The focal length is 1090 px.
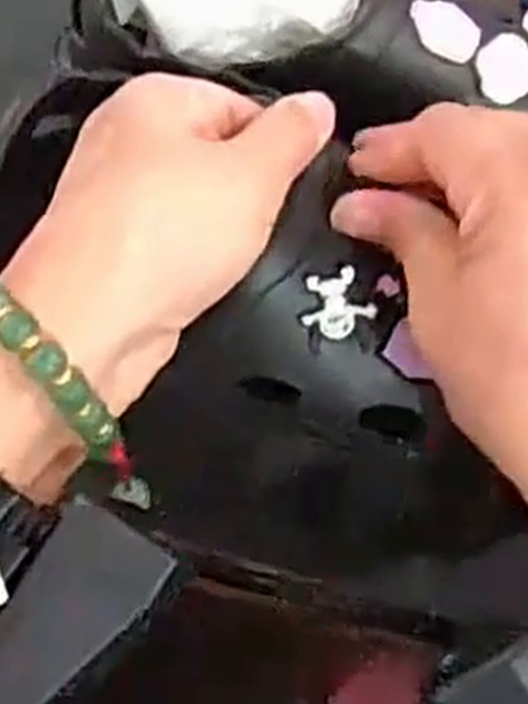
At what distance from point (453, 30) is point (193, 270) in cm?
14.7

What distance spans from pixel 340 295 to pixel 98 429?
88 millimetres

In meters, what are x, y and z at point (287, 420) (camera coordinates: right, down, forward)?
(0.007, 0.020, 0.333)

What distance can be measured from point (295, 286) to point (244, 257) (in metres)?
0.028

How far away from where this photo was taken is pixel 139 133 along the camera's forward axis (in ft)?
0.981

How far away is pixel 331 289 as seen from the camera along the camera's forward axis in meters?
0.329

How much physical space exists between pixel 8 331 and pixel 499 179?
0.424ft

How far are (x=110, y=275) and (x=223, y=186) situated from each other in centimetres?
4.1

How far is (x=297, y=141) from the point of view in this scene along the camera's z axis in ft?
1.062

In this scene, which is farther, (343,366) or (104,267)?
(343,366)

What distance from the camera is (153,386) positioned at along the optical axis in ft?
1.071

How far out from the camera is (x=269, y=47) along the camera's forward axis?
1.199 ft

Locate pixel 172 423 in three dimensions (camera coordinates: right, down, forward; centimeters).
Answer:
(-2.7, 2.1, 32.9)

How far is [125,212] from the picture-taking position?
285 mm

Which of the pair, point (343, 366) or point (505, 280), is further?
point (343, 366)

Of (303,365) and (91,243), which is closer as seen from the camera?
(91,243)

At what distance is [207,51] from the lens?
14.59 inches

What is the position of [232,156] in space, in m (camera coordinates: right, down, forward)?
(-0.009, -0.055, 0.302)

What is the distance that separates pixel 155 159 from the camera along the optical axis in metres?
0.292

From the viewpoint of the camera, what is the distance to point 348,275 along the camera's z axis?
0.330 meters

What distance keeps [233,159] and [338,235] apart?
4.7 cm
